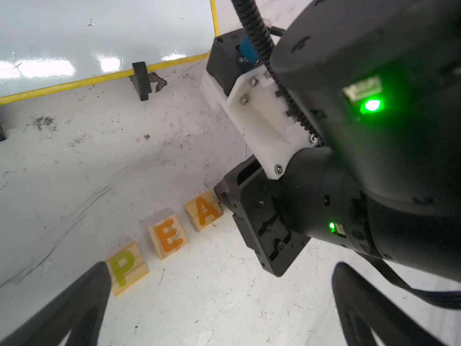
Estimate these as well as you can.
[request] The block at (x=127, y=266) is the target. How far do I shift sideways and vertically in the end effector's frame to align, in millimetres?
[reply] left: 82 and down: 80
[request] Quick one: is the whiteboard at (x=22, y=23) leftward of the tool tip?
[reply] yep
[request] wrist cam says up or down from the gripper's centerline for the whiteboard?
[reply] up
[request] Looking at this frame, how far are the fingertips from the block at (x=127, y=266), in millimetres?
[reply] 132
